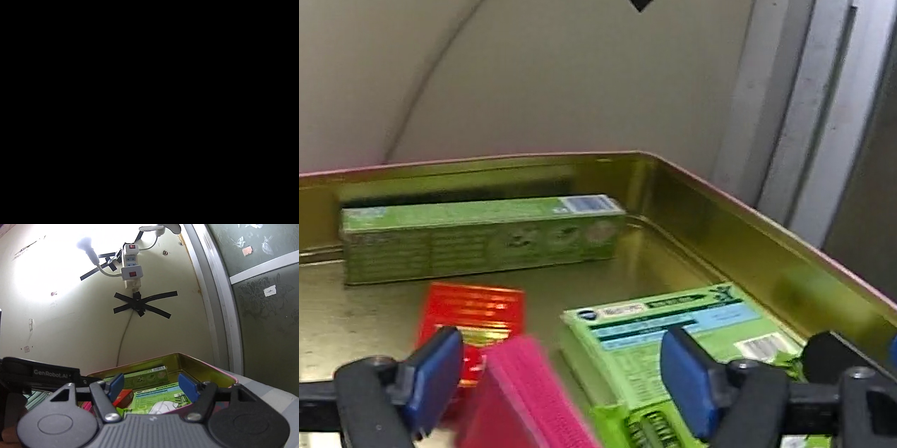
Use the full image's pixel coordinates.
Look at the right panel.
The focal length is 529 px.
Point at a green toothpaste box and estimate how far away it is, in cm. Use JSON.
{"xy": [478, 241], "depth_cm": 33.7}
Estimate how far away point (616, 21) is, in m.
0.420
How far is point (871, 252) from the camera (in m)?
0.434
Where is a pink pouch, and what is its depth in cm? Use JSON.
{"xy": [523, 418], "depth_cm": 16.1}
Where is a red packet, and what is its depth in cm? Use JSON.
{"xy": [474, 316], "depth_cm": 27.1}
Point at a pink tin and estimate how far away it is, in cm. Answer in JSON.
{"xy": [460, 175], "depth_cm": 35.5}
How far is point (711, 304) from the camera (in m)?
0.299
